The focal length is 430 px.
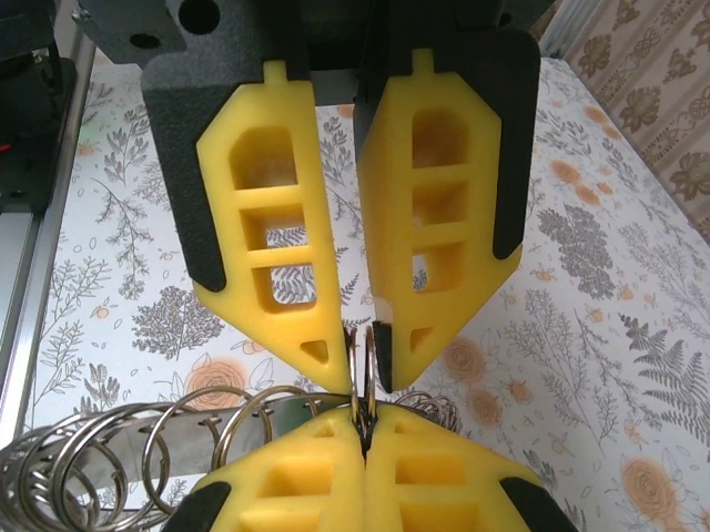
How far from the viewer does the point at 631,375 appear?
39.3cm

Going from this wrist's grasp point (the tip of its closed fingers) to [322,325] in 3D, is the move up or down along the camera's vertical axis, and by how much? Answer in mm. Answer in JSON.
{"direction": "up", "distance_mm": 24}

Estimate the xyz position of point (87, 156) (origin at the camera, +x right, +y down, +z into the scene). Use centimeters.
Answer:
(-24.5, -9.8, 38.8)

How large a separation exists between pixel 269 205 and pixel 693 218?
2.311 ft

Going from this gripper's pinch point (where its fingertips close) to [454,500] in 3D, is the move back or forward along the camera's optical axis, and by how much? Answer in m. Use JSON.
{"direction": "back", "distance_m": 0.035}

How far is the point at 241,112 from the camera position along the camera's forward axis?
0.072 m

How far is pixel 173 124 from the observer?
2.80 inches

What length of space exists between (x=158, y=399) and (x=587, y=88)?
0.816m

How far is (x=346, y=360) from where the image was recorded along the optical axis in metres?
0.087

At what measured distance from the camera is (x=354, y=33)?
3.65 inches

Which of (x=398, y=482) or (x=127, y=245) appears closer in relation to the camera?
(x=398, y=482)

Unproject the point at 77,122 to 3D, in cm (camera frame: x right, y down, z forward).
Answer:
(-26.7, -13.6, 40.7)

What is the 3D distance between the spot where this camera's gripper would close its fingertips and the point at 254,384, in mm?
234

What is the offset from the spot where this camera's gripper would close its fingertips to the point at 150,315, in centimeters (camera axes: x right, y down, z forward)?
(-15.5, 0.1, 22.6)

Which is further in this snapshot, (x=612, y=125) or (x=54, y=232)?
(x=612, y=125)

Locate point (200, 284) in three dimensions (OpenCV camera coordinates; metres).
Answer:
(-0.029, 0.003, 0.079)

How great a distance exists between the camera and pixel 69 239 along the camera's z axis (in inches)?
13.31

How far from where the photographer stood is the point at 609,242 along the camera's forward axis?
0.493 meters

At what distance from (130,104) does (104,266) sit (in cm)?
19.8

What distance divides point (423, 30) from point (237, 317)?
0.060m

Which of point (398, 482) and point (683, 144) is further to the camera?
point (683, 144)

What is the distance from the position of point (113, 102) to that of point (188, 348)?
283 millimetres

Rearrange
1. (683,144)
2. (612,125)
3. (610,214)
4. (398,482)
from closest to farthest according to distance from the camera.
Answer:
(398,482) < (610,214) < (683,144) < (612,125)

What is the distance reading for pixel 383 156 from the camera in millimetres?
82

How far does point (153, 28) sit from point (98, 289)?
0.293 metres

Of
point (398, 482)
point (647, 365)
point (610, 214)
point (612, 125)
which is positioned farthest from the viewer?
point (612, 125)

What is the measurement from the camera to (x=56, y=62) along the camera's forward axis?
36.9cm
